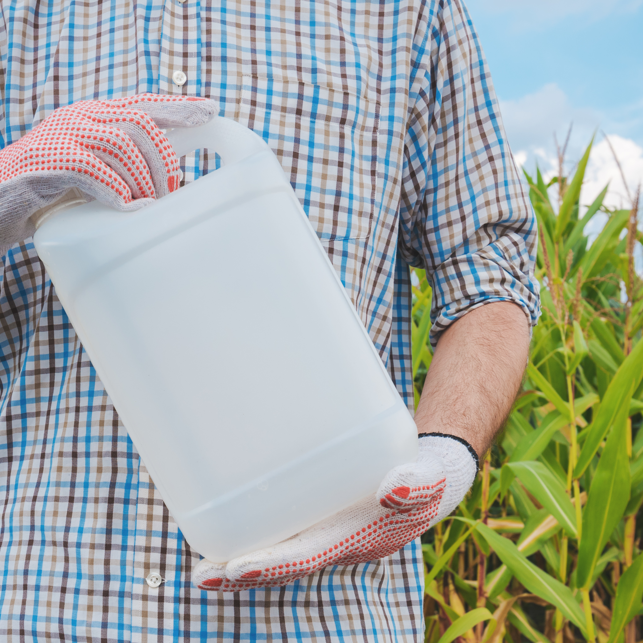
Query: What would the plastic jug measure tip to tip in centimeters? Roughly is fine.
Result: 31 cm.
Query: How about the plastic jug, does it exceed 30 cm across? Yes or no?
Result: No.
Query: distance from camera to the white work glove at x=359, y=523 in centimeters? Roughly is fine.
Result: 80 cm.
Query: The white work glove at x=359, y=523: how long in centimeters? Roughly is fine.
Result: 23 cm.
